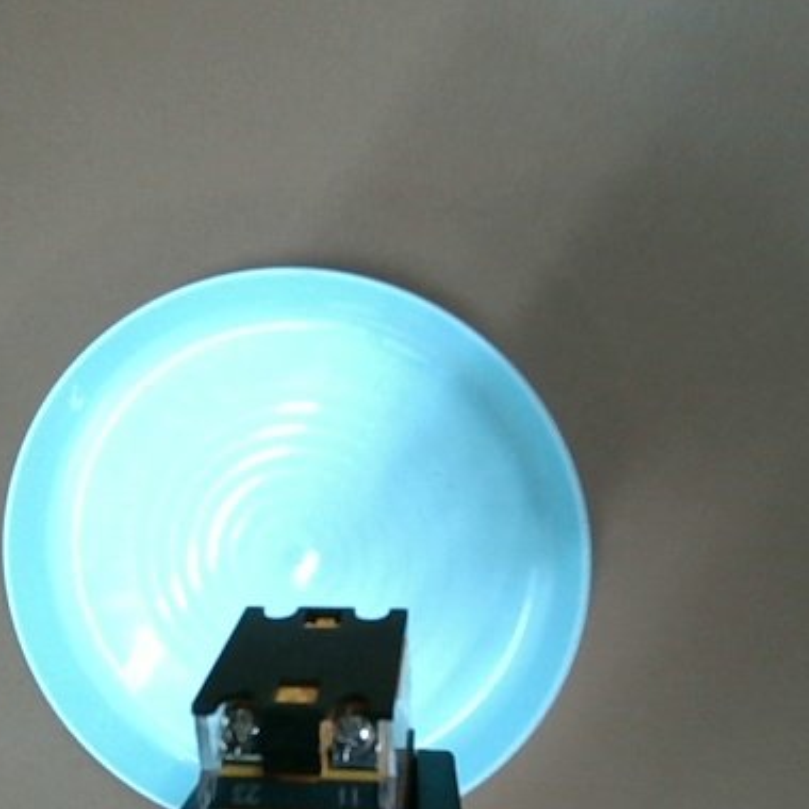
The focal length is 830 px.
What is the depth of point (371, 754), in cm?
11.8
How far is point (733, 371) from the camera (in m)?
0.262
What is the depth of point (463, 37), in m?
0.247
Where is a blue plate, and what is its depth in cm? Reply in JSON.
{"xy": [286, 439], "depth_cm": 26.2}
